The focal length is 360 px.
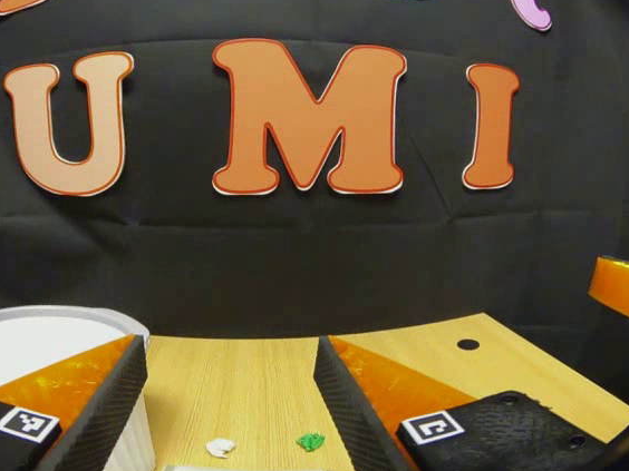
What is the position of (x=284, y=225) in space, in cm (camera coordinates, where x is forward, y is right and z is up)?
(62.9, -5.2, 2.0)

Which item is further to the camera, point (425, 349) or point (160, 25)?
point (425, 349)

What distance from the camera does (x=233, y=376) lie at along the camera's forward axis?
0.575 m

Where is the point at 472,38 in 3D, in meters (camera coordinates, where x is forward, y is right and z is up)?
(0.567, 0.349, 0.415)

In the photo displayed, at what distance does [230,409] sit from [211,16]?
2.430 feet

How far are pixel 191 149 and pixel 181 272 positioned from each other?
25.5 cm

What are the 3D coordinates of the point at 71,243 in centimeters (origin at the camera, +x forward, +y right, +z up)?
(55.8, -44.7, -3.4)

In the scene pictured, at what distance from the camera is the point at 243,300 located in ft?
2.167

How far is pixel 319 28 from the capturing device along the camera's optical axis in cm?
53.6

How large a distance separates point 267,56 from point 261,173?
0.755 feet

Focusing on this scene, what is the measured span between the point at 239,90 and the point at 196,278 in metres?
0.390

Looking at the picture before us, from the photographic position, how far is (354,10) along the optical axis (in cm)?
54.1

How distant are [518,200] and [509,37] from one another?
1.278 feet

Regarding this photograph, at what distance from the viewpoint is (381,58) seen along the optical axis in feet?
1.886

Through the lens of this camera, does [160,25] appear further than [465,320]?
No

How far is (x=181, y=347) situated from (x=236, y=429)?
0.872 ft

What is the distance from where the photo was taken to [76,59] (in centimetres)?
45.7

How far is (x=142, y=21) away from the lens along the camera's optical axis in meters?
0.462

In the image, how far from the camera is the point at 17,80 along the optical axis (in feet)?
1.421

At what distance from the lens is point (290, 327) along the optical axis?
2.303ft
